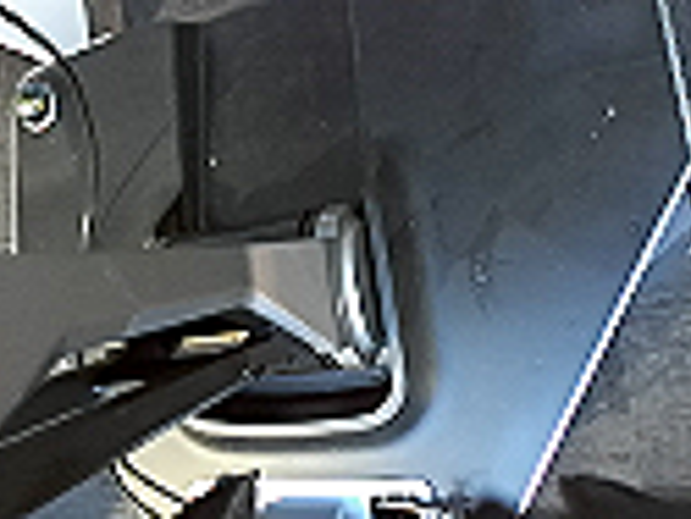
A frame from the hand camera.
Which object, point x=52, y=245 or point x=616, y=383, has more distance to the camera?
point x=616, y=383
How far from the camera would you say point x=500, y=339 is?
37.6 cm
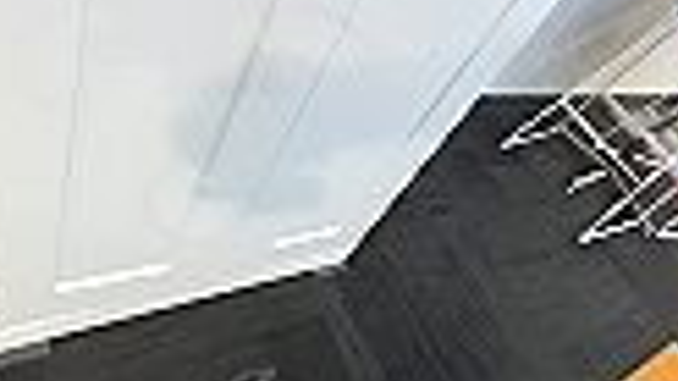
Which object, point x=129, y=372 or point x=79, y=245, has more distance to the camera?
point x=129, y=372
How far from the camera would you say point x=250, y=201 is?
85.9 cm
